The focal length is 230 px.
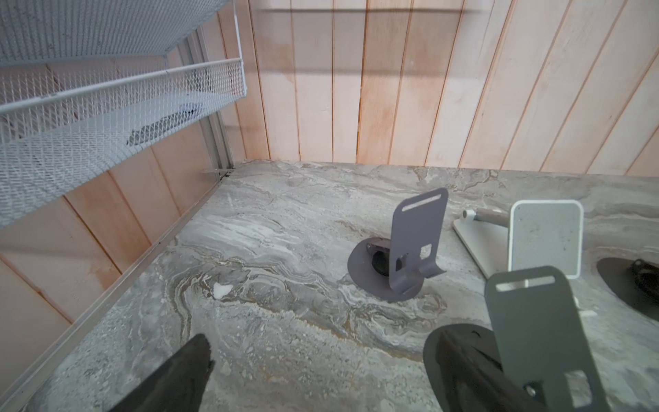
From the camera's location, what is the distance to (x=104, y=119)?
0.17 metres

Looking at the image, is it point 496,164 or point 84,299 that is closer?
point 84,299

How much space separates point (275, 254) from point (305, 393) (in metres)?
0.14

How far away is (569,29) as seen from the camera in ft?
1.11

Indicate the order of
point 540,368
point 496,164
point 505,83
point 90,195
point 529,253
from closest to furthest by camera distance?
point 540,368, point 529,253, point 90,195, point 505,83, point 496,164

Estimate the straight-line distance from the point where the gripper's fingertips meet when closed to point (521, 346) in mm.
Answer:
120

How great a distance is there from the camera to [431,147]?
17.70 inches

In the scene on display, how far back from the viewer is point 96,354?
0.20 meters

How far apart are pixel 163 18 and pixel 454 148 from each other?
473 mm

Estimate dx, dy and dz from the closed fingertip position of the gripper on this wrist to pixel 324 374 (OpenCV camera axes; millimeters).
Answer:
(2, 68, 88)

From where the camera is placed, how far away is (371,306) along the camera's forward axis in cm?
22.6

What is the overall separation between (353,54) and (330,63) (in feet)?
0.14

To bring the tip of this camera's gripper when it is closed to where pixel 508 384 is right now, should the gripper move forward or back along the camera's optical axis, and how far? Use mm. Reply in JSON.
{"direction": "back", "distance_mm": 29}

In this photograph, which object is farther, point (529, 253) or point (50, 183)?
point (529, 253)

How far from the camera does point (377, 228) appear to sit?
0.32 metres

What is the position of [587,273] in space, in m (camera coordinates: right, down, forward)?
(0.292, 0.062, 0.254)

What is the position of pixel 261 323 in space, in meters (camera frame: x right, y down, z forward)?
(-0.057, 0.096, 0.215)

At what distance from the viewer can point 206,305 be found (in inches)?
9.09

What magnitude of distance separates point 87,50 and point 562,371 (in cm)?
44.6

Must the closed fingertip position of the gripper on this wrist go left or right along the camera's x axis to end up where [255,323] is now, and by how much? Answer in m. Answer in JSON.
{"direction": "left", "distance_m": 0.062}

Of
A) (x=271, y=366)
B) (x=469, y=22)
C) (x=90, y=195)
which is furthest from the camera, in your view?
(x=469, y=22)

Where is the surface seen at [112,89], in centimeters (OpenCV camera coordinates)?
(-14.5, -8.0, 15.9)

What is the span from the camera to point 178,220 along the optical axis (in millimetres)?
412

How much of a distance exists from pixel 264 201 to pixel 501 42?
1.432ft

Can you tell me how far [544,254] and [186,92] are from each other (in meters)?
0.39

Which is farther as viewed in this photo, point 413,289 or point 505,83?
point 505,83

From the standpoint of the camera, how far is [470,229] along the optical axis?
30.6 centimetres
